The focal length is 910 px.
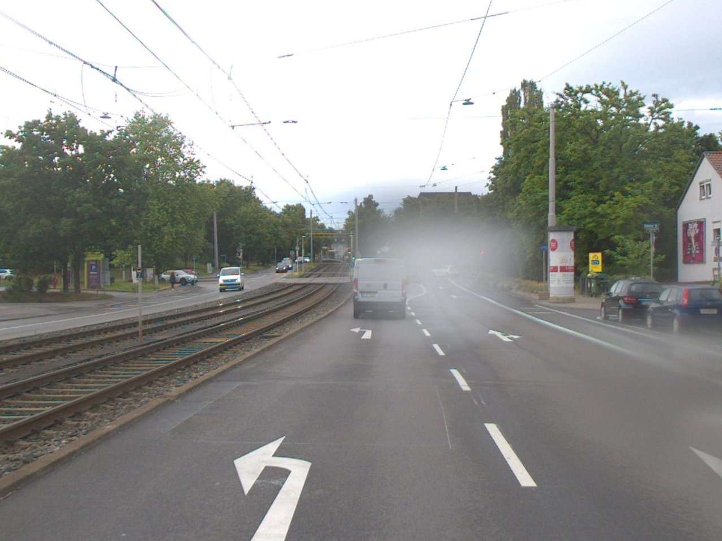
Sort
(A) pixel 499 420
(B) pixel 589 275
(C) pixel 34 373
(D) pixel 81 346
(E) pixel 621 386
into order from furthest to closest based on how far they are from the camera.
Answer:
1. (B) pixel 589 275
2. (D) pixel 81 346
3. (C) pixel 34 373
4. (E) pixel 621 386
5. (A) pixel 499 420

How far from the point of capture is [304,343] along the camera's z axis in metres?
21.5

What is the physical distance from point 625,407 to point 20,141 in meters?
58.5

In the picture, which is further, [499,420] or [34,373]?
[34,373]

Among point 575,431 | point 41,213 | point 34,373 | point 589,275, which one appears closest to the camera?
point 575,431

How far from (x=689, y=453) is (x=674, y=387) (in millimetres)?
5505

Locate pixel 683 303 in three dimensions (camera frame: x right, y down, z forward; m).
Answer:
(9.71, 0.94, 27.37)

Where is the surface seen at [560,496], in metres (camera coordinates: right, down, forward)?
(1.48, 1.60, 6.75)

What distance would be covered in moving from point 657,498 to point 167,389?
7.31 metres

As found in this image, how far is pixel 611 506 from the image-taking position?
6.55 m

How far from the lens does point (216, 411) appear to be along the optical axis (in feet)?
35.8

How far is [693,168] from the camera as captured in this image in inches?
2598

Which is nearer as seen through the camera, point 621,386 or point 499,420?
point 499,420

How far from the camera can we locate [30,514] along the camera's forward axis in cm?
607

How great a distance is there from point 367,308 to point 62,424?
948 inches

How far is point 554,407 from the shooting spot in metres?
11.5

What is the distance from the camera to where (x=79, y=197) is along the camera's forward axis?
5936 cm

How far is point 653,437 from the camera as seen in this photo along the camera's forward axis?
9.23 metres

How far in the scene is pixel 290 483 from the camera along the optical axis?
23.0ft

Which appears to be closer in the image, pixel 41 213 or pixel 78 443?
pixel 78 443

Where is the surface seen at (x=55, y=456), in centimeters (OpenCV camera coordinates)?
(-257, 149, 769)

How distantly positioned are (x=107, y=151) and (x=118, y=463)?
5643cm

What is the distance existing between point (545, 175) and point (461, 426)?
58.9 m
